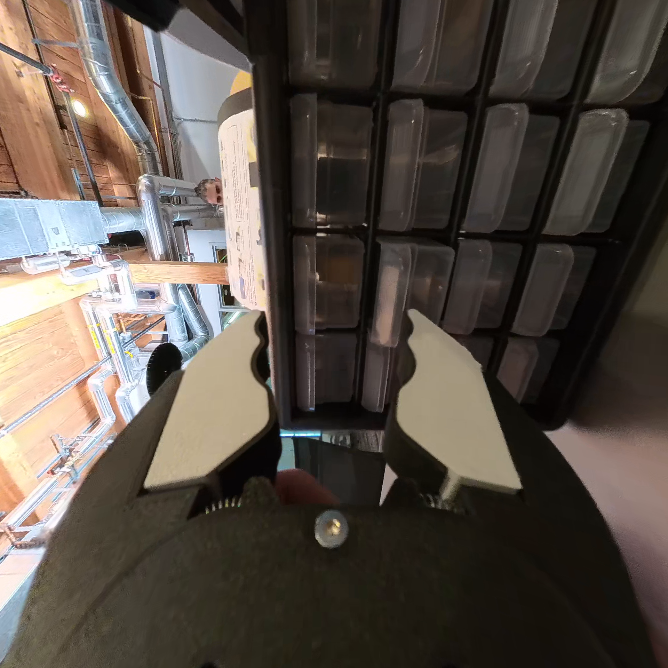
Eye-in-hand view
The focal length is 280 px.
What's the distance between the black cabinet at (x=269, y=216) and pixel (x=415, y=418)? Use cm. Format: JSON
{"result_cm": 11.7}
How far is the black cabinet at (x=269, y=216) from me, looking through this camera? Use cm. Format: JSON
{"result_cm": 14.0}
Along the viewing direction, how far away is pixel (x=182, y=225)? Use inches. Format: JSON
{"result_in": 152.8}
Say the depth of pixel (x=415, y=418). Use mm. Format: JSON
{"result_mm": 74}
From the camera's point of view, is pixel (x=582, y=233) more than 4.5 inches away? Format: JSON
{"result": true}
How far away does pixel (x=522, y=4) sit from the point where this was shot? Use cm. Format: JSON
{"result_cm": 11.5}
